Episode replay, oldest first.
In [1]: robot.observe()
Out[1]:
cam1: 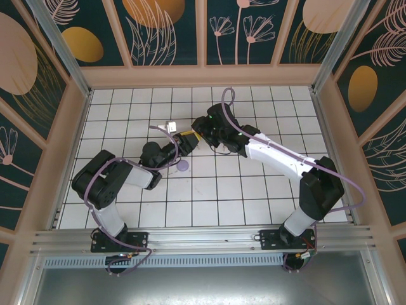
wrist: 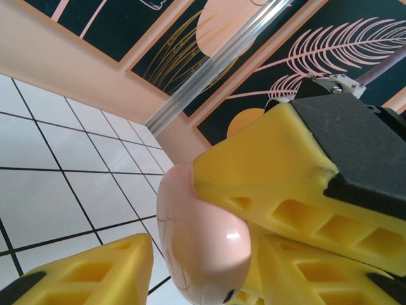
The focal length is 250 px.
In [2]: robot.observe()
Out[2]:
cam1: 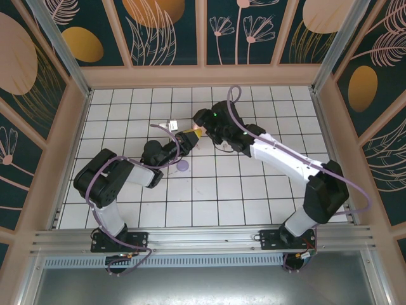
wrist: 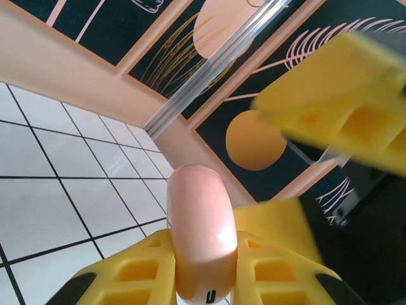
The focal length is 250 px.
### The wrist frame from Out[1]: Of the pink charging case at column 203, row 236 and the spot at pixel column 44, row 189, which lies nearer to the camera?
pink charging case at column 203, row 236

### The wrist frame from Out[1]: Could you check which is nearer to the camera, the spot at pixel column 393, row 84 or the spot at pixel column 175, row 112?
spot at pixel column 393, row 84

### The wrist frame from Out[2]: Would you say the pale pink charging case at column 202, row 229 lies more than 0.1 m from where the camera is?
no

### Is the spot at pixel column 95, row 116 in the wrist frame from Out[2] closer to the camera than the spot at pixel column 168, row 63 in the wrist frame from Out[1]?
yes

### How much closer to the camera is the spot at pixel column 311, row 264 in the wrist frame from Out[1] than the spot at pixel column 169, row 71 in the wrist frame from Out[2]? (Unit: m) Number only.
0.625

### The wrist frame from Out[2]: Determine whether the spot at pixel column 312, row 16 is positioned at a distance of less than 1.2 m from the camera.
yes

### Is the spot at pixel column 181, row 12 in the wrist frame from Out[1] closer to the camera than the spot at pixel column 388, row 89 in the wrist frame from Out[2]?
no

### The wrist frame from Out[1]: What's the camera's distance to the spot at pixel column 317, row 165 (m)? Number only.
0.060

